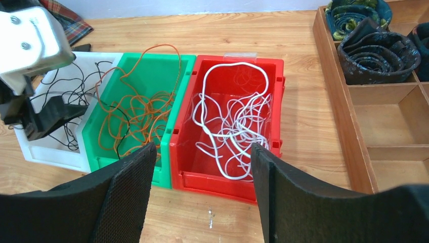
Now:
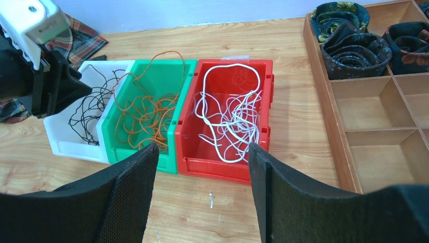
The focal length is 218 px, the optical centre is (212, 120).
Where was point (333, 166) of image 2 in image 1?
[348, 183]
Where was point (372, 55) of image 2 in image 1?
[395, 57]
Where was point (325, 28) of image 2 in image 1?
[340, 23]
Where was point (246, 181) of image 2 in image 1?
[251, 200]
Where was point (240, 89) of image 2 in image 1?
[243, 90]
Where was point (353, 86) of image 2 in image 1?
[373, 93]
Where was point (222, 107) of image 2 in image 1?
[222, 110]
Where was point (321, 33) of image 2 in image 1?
[336, 30]
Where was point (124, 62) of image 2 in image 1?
[110, 54]
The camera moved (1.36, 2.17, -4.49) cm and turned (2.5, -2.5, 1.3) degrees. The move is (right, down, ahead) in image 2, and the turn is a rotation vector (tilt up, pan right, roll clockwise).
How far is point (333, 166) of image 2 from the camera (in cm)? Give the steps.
In image 1: (348, 183)
Lens distortion: small
Without the rotation = (348, 183) rotated by (-2.5, 2.5, -1.3) degrees = (365, 192)
Shift in x = 365 − 333 = 32 px
Pixels from centre = 365 − 212 = 153 px
Depth = (focal length × move right − pixels from centre × move ahead) / shift = (218 × 1.36 − 153 × (-4.49)) / 32 = (296.48 − (-686.97)) / 32 = 983.45 / 32 = 30.7 cm
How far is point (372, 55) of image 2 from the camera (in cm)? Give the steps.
In image 1: (395, 57)
Lens distortion: small
Without the rotation = (395, 57) rotated by (-2.5, 2.5, -1.3) degrees = (408, 61)
Shift in x = 408 − 372 = 36 px
Pixels from centre = 408 − 212 = 196 px
Depth = (focal length × move right − pixels from centre × move ahead) / shift = (218 × 1.36 − 196 × (-4.49)) / 36 = (296.48 − (-880.04)) / 36 = 1176.52 / 36 = 32.7 cm
